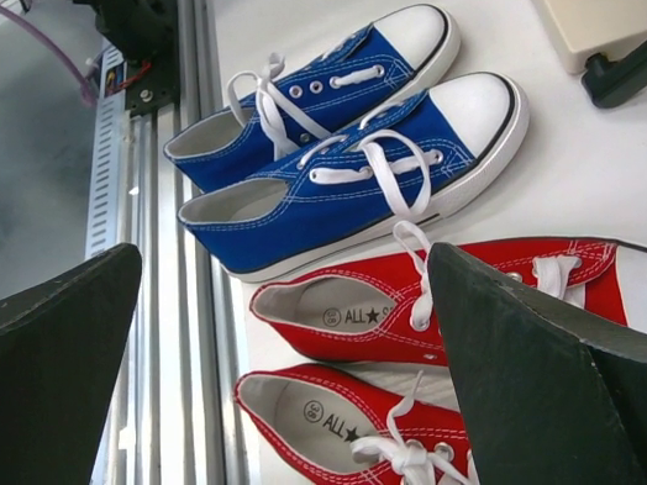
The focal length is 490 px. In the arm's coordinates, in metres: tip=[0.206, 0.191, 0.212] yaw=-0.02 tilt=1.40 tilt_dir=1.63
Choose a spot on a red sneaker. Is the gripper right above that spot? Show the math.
Red sneaker: at (337, 428)
Where the gripper would land: (385, 346)
Gap right in the picture ≈ -0.044 m
Gap up in the picture ≈ -0.038 m
Picture right, in the arm's axes = (cos(yaw), sin(yaw)) = (cos(-0.02), sin(-0.02)) = (1.000, -0.020)
Picture up, in the arm's axes = (-sin(yaw), cos(yaw)) = (0.020, 1.000)
Move = gap right * picture right + gap up * picture up = -0.044 * (1.000, -0.020) + (-0.038) * (0.020, 1.000) = (-0.045, -0.037) m
New position = tip + move = (0.206, 0.191) + (-0.045, -0.037) = (0.161, 0.154) m
Distance to move = sqrt((-0.045)^2 + (-0.037)^2) = 0.058 m
Lined up (within 0.02 m)? 0.058 >= 0.02, so no
